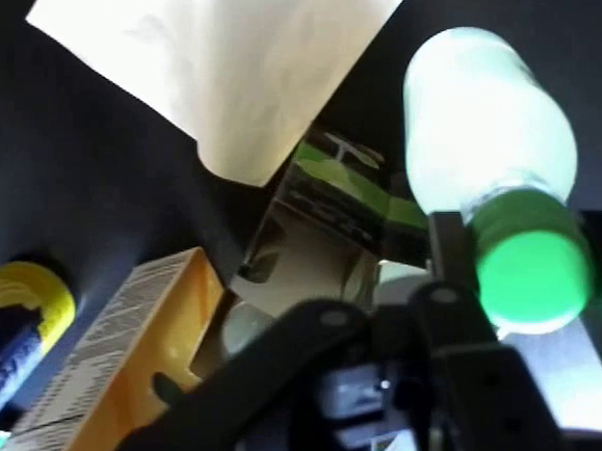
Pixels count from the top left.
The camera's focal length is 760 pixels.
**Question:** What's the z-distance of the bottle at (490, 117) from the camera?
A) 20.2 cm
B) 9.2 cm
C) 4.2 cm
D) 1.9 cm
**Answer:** A

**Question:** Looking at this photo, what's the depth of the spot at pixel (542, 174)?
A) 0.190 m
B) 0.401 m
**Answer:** A

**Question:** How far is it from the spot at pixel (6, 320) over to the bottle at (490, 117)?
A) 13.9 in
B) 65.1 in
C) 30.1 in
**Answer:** A

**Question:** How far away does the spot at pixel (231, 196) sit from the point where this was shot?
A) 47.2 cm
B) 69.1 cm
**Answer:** A

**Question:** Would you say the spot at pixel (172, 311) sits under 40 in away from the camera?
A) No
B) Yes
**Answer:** B

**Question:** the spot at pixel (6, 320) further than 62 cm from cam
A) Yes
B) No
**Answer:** B

